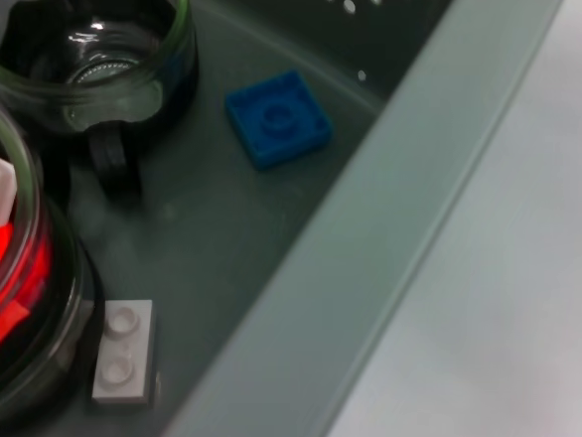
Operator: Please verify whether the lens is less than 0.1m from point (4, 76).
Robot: no
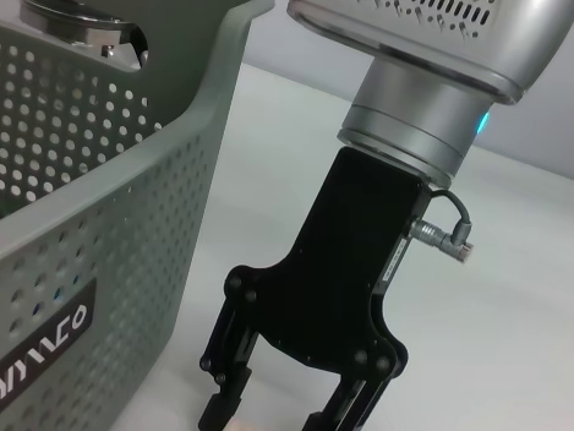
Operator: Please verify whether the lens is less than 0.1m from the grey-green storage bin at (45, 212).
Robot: no
